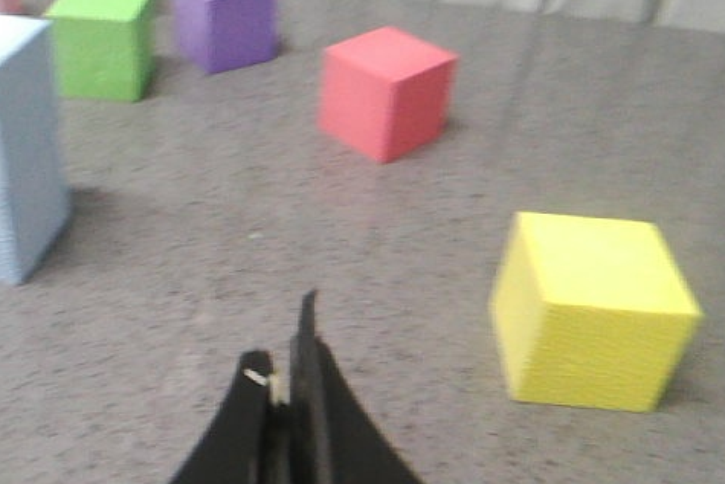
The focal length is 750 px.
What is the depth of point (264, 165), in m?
0.481
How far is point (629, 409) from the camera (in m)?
0.329
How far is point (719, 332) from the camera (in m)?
0.373
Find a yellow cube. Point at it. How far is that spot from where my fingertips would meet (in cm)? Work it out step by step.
Where the fingertips would meet: pixel (292, 405), depth ≈ 11.7 cm
Yellow cube: pixel (591, 307), depth ≈ 29.7 cm
Ahead = object depth - fingertip depth = 29.7 - 11.7 = 18.0 cm
Right of the fingertips ≈ 12.2 cm
Down from the fingertips ≈ 1.1 cm
Distance = sqrt(ahead^2 + right^2 + down^2) = sqrt(18.0^2 + 12.2^2 + 1.1^2) = 21.8 cm
